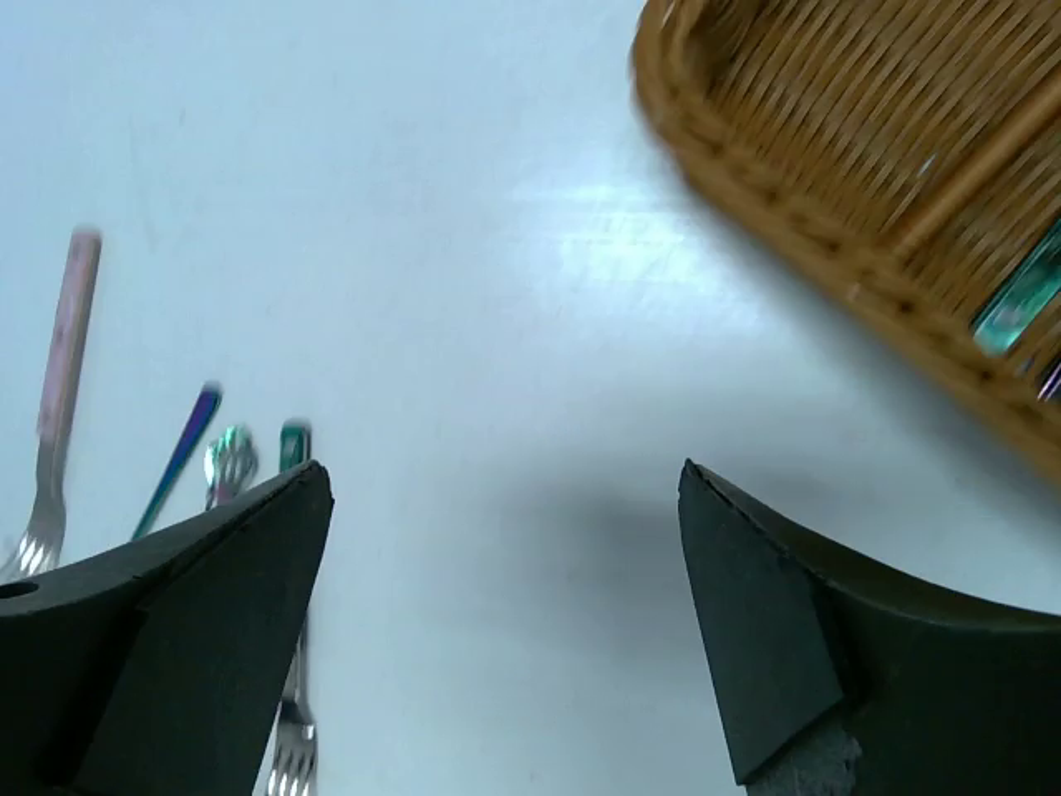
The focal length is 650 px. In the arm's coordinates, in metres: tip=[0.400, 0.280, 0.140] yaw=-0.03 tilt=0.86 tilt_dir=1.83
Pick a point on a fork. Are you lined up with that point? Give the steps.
Fork: at (295, 717)
Spot straight below the gripper: (611, 428)
Offset right in the image ≈ -0.161 m
Offset up in the image ≈ -0.157 m
Image right, in the arm's axes = (cos(yaw), sin(yaw)) = (cos(-0.03), sin(-0.03)) = (1.000, -0.030)
Image up, in the arm's axes = (-sin(yaw), cos(yaw)) = (0.030, 1.000)
Move = offset right × image right + offset up × image up = -0.161 × (1.000, -0.030) + (-0.157) × (0.030, 1.000) = (-0.166, -0.152) m
New position = tip + move = (0.400, 0.280) + (-0.166, -0.152) = (0.234, 0.128) m
Distance to move = √((-0.166)² + (-0.152)²) = 0.225 m
Lined up (within 0.02 m)? 0.225 ≥ 0.02, so no
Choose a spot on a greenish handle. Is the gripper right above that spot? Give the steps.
Greenish handle: at (295, 431)
Spot straight below the gripper: (611, 428)
Offset right in the image ≈ -0.150 m
Offset up in the image ≈ -0.007 m
Image right, in the arm's axes = (cos(yaw), sin(yaw)) = (cos(-0.03), sin(-0.03)) = (1.000, -0.030)
Image up, in the arm's axes = (-sin(yaw), cos(yaw)) = (0.030, 1.000)
Move = offset right × image right + offset up × image up = -0.150 × (1.000, -0.030) + (-0.007) × (0.030, 1.000) = (-0.150, -0.003) m
New position = tip + move = (0.400, 0.280) + (-0.150, -0.003) = (0.250, 0.277) m
Distance to move = √((-0.150)² + (-0.003)²) = 0.150 m
Lined up (within 0.02 m)? 0.150 ≥ 0.02, so no
